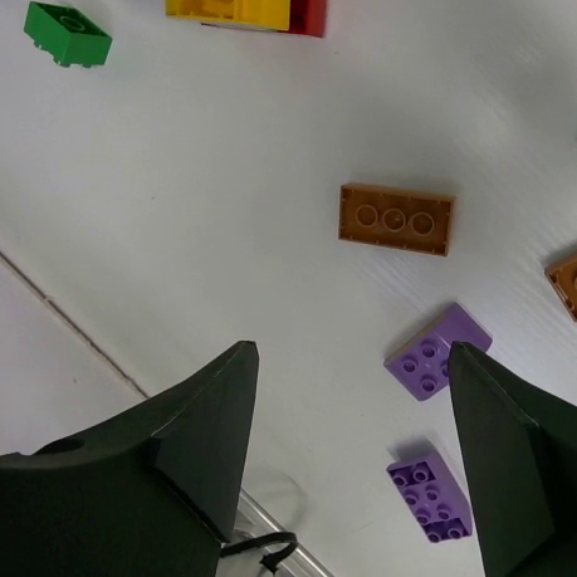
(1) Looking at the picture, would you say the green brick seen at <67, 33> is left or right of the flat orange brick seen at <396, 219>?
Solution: left
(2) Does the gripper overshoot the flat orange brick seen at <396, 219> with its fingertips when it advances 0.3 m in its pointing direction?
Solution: yes
